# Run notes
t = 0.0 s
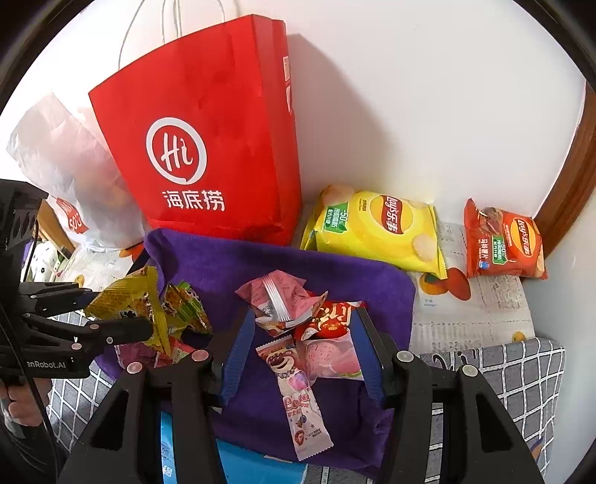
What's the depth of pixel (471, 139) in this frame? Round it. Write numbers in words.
Twenty-two centimetres
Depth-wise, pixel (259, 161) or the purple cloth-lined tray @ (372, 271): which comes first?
Pixel (259, 161)
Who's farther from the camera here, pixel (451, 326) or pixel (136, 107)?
Pixel (451, 326)
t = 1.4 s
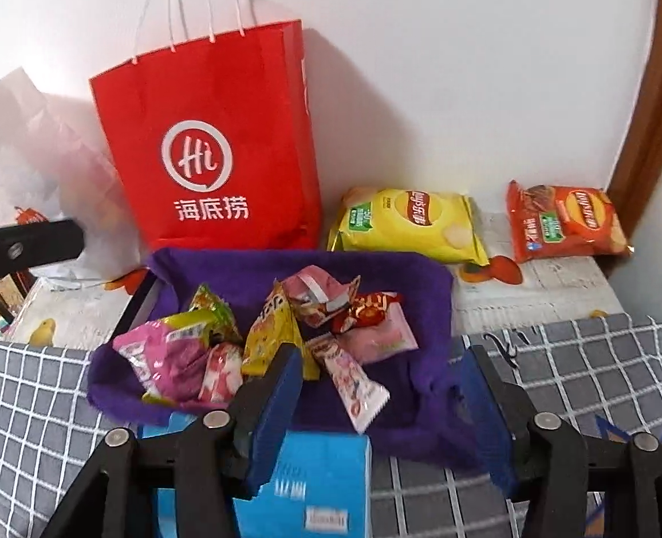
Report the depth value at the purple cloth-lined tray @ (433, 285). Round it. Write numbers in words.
Thirty-six centimetres
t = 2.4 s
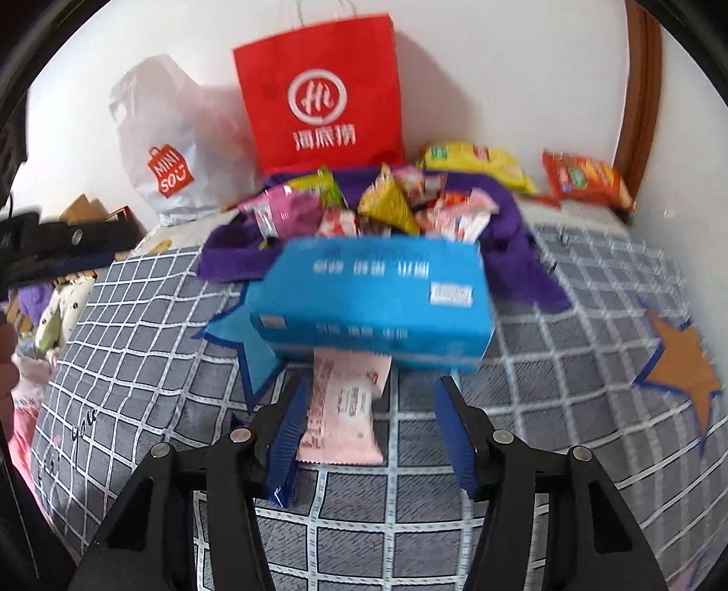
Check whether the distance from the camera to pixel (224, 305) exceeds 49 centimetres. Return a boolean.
False
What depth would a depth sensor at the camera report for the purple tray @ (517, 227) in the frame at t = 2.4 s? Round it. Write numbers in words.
Twenty-four centimetres
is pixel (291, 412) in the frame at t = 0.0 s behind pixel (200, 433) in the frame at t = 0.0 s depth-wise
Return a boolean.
True
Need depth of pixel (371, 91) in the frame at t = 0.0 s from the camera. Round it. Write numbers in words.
Twenty-one centimetres
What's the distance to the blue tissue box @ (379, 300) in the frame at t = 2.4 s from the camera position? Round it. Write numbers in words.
Seventeen centimetres
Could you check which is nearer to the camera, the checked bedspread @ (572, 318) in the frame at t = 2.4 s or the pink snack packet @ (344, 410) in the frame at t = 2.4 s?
The pink snack packet
